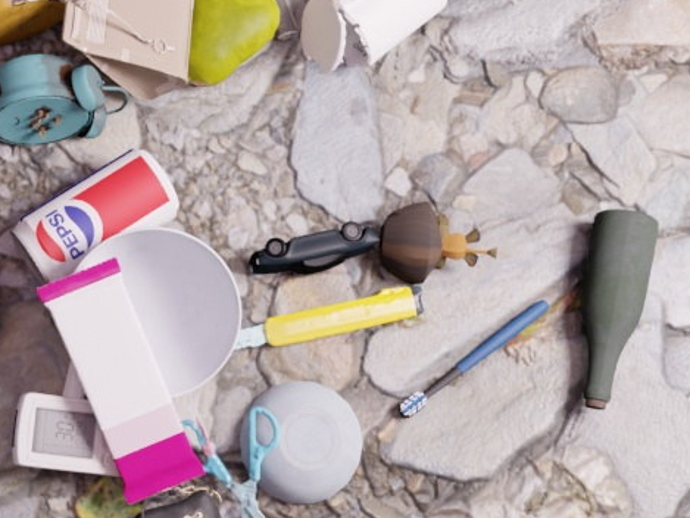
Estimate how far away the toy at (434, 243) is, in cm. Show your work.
Edges: (377, 250), (496, 251)
Actual span across the view ≈ 10.3 cm
Apparent span = √((496 − 377)² + (251 − 250)²) = 119 px
Focal length ≈ 1350 px
Distance from the camera = focal length × actual span / apparent span = 1350 × 10.3 / 119 = 116.8 cm
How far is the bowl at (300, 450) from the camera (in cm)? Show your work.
Edges: (304, 380), (304, 504)
Actual span across the view ≈ 10.5 cm
Apparent span = 504 − 380 = 124 px
Distance from the camera = focal length × actual span / apparent span = 1350 × 10.5 / 124 = 114.3 cm
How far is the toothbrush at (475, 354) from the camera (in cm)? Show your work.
Edges: (398, 415), (549, 302)
Actual span across the view ≈ 16.5 cm
Apparent span = √((549 − 398)² + (415 − 302)²) = 189 px
Distance from the camera = focal length × actual span / apparent span = 1350 × 16.5 / 189 = 117.9 cm
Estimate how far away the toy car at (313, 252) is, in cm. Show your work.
Edges: (247, 265), (379, 237)
Actual span across the view ≈ 11.7 cm
Apparent span = √((379 − 247)² + (265 − 237)²) = 135 px
Distance from the camera = focal length × actual span / apparent span = 1350 × 11.7 / 135 = 117.0 cm
